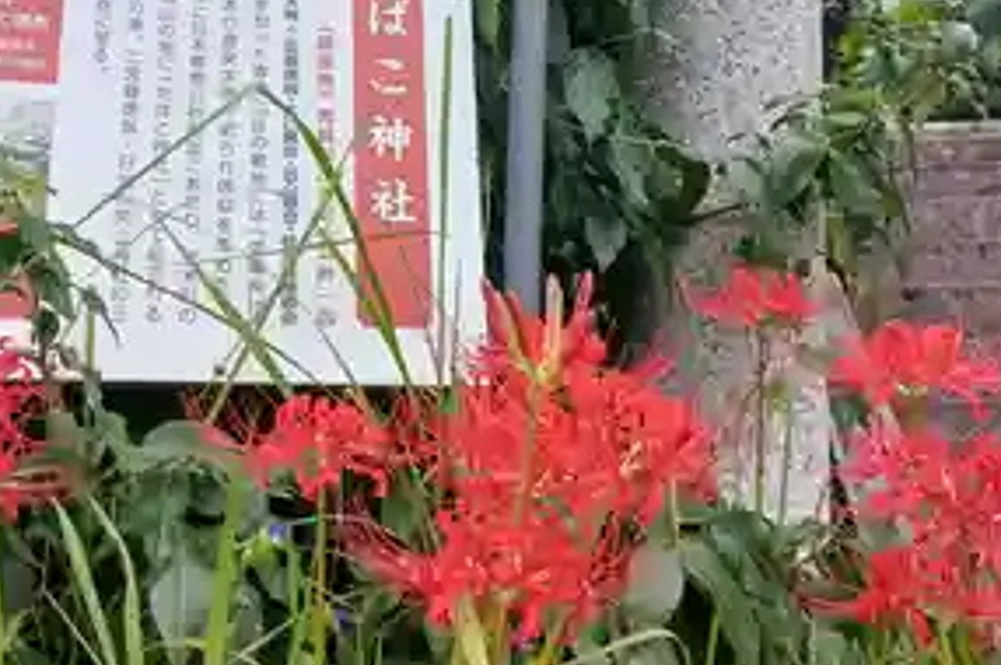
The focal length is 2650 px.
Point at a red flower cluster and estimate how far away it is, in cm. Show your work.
Pixel: (509, 474)
Opposite edges: (260, 477), (712, 456)
Size in pixels = sqrt((712 - 260)^2 + (477 - 456)^2) = 452 px
Real size: about 33.3 cm
Depth = focal length * real size / size in pixels = 2650 * 33.3 / 452 = 195.2 cm
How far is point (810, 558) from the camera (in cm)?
267.6
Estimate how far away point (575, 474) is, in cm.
192.5
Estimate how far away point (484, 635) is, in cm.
193.8
